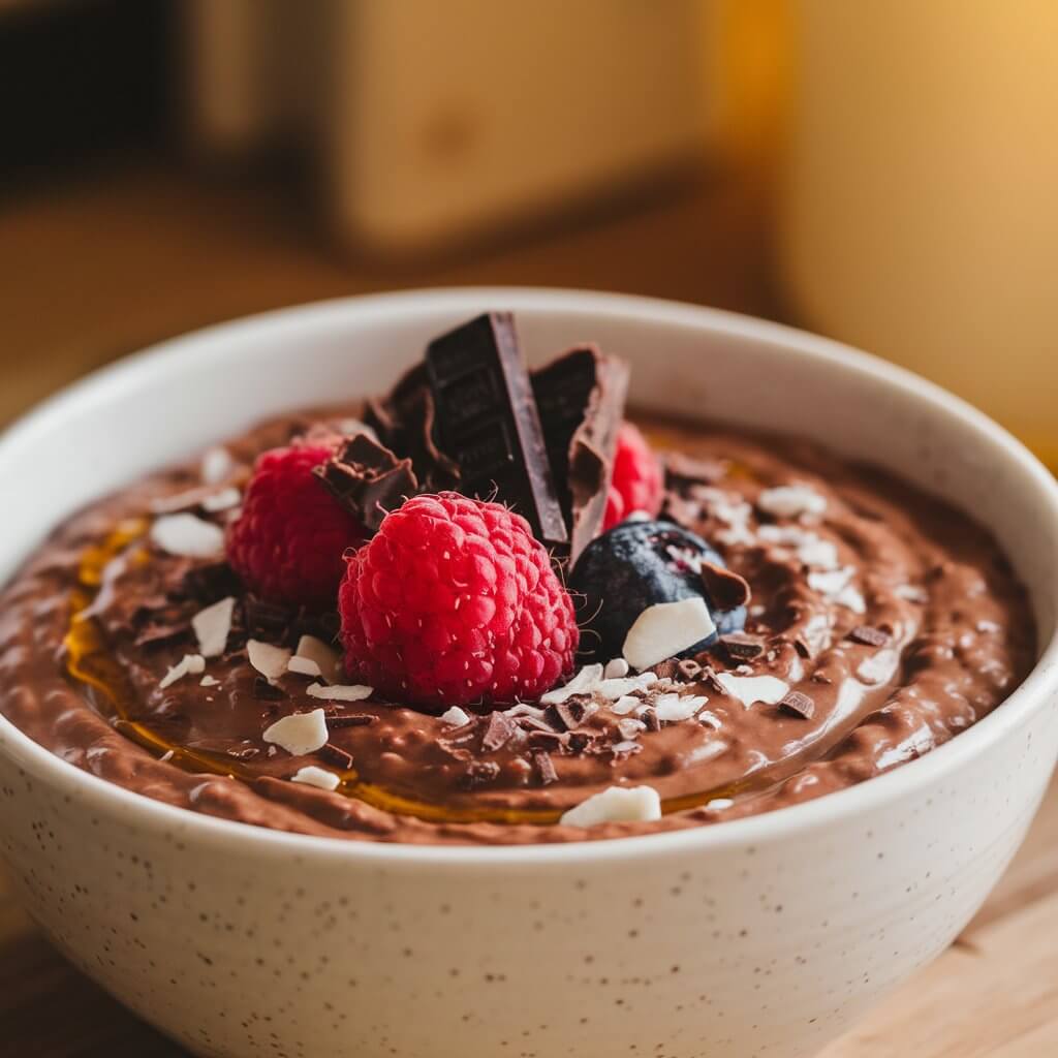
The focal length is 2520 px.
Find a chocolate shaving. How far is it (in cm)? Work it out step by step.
Pixel: (581, 434)
Opposite edges: (572, 563), (581, 347)
Span in pixels = √((581 - 572)² + (563 - 347)²) = 216 px
True span ≈ 2.2 cm
Depth = focal length × true span / span in pixels = 2520 × 2.2 / 216 = 25.7 cm
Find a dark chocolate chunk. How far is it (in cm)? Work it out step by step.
Pixel: (491, 421)
Opposite edges: (455, 329), (537, 538)
Span in pixels = √((537 - 455)² + (538 - 329)²) = 225 px
True span ≈ 2.2 cm
Depth = focal length × true span / span in pixels = 2520 × 2.2 / 225 = 24.6 cm
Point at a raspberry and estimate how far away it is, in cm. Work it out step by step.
Pixel: (455, 607)
Opposite edges: (345, 579), (578, 638)
Span in pixels = √((578 - 345)² + (638 - 579)²) = 240 px
True span ≈ 2.2 cm
Depth = focal length × true span / span in pixels = 2520 × 2.2 / 240 = 23.1 cm
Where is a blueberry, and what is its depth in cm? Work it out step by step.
Pixel: (642, 583)
Opposite edges: (578, 598), (721, 564)
Span in pixels = √((721 - 578)² + (598 - 564)²) = 147 px
True span ≈ 1.4 cm
Depth = focal length × true span / span in pixels = 2520 × 1.4 / 147 = 24.0 cm
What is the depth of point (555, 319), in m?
0.294
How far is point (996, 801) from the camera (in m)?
0.216
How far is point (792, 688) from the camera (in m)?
0.233
